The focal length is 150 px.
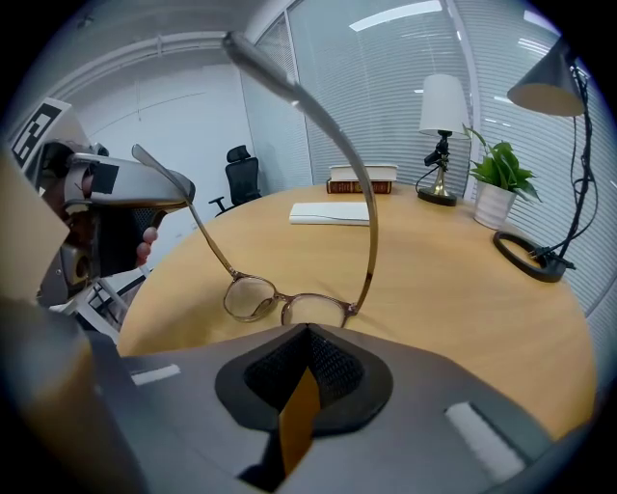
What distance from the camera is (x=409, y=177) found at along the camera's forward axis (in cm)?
63.4

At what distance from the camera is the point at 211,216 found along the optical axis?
6.088ft

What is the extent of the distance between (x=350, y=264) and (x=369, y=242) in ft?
0.203

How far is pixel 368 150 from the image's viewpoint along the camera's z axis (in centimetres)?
72.6

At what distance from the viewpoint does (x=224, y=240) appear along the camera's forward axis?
0.289 metres

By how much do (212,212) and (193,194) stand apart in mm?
2233

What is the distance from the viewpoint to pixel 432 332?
0.090 m

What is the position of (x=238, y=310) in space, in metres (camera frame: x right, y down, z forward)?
(-0.074, 0.064, 0.139)

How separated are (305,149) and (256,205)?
917 mm

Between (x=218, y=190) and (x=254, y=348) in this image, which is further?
(x=218, y=190)

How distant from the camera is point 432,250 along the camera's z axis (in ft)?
0.576

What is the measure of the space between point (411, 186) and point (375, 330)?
687 millimetres

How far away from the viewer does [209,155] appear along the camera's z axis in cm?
151.9

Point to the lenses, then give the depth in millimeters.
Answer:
(283, 304), 140 millimeters

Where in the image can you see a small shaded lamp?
[442,106]

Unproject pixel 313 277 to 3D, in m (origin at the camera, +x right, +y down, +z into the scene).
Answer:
(0.006, 0.033, 0.168)

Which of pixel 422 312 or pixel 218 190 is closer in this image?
pixel 422 312

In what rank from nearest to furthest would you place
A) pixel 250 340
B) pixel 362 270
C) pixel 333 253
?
pixel 250 340
pixel 362 270
pixel 333 253

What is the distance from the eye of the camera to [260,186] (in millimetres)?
2100
